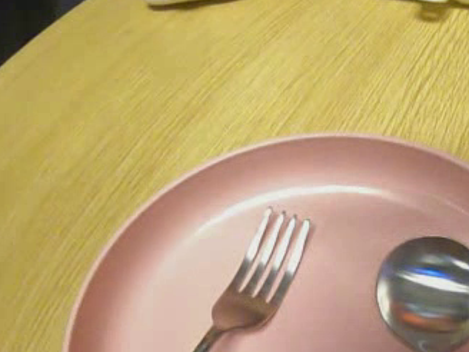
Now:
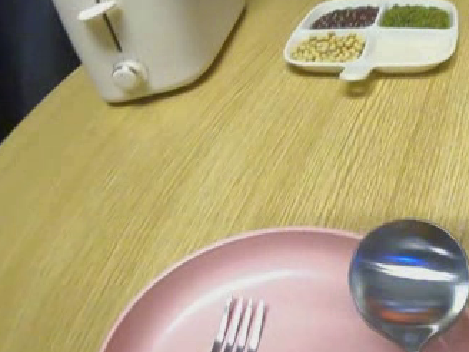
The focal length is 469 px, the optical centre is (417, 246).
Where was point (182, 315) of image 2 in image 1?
[205, 225]
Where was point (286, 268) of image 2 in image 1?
[339, 183]
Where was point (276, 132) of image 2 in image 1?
[339, 45]
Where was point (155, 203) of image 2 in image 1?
[188, 105]
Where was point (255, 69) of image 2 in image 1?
out of view
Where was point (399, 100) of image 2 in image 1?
out of view
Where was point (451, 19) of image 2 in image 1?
out of view
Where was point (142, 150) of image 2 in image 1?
[182, 52]
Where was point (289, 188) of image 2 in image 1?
[350, 101]
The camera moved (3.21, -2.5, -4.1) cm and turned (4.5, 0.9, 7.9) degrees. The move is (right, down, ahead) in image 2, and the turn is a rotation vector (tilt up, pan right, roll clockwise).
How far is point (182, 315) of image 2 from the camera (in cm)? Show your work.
Same point in image 1: (205, 225)
Lens distortion: too large to triangulate
Depth ≈ 23.7 cm
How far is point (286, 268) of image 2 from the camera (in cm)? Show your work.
Same point in image 1: (339, 183)
Lens distortion: too large to triangulate
Depth ≈ 25.5 cm
